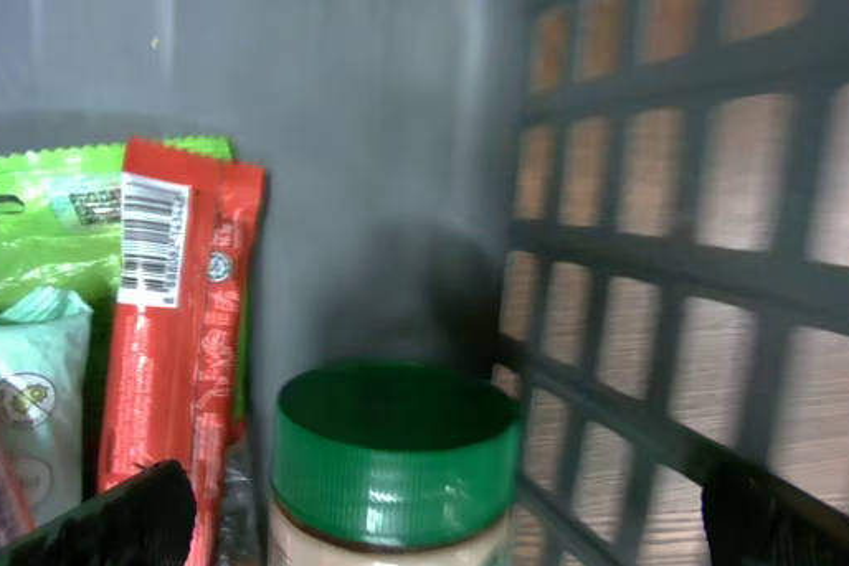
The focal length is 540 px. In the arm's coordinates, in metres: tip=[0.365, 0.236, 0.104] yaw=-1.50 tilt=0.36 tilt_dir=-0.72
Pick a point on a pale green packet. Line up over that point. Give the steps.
Pale green packet: at (18, 208)
Spot straight below the gripper: (381, 345)
Offset right in the picture: about -0.087 m
Offset up in the picture: about 0.046 m
Picture right, in the arm's axes = (cos(yaw), sin(yaw)) = (cos(-1.50), sin(-1.50)) = (0.071, -0.997)
Picture up, in the arm's axes = (-sin(yaw), cos(yaw)) = (0.997, 0.071)
Move = offset right * picture right + offset up * picture up = -0.087 * (0.071, -0.997) + 0.046 * (0.997, 0.071) = (0.040, 0.090) m
New position = tip + move = (0.365, 0.236) + (0.040, 0.090) = (0.405, 0.326) m
Distance to move = sqrt(0.040^2 + 0.090^2) = 0.098 m
Lined up before the move (within 0.02 m)? 0.098 >= 0.02, so no
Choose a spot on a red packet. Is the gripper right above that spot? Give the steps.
Red packet: at (192, 195)
Spot straight below the gripper: (381, 345)
Offset right in the picture: about -0.050 m
Offset up in the picture: about 0.050 m
Picture right, in the arm's axes = (cos(yaw), sin(yaw)) = (cos(-1.50), sin(-1.50)) = (0.071, -0.997)
Picture up, in the arm's axes = (-sin(yaw), cos(yaw)) = (0.997, 0.071)
Move = offset right * picture right + offset up * picture up = -0.050 * (0.071, -0.997) + 0.050 * (0.997, 0.071) = (0.046, 0.053) m
New position = tip + move = (0.365, 0.236) + (0.046, 0.053) = (0.411, 0.289) m
Distance to move = sqrt(0.046^2 + 0.053^2) = 0.070 m
Lined up (within 0.02 m)? 0.070 >= 0.02, so no
